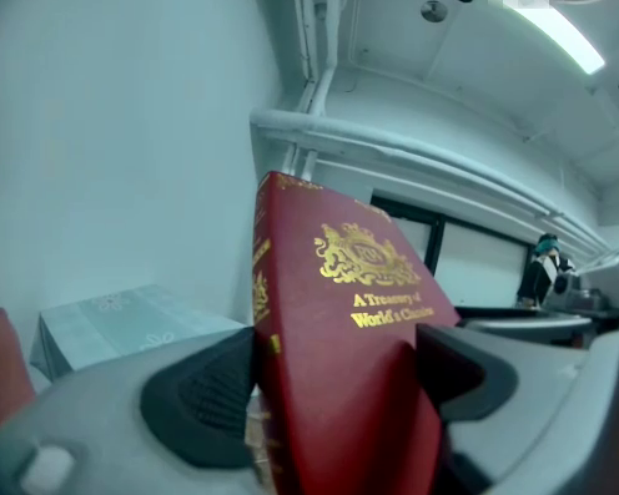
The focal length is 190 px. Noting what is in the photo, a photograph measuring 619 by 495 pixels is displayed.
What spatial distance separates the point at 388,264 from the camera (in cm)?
12.4

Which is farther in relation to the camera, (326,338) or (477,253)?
(477,253)

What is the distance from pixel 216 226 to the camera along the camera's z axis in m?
1.461

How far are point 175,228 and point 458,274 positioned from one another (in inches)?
113.96

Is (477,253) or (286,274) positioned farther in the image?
(477,253)

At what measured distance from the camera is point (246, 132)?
1.440 meters

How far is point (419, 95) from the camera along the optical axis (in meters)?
1.547

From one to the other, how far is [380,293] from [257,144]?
1.947 m

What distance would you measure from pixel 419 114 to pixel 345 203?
2.312 meters

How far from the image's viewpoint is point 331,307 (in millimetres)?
95

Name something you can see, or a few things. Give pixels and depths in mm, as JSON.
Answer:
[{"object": "book", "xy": [343, 344], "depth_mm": 84}]

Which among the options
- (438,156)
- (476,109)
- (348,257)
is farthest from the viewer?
(476,109)

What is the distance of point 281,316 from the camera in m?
0.083

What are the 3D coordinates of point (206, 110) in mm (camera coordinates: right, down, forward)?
(-658, -837, 944)

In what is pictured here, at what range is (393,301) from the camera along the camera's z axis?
10.8cm

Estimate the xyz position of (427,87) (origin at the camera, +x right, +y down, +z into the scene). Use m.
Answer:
(1.353, -1.909, 1.541)

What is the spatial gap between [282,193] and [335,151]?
66.05 inches

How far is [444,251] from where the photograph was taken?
76.93 inches
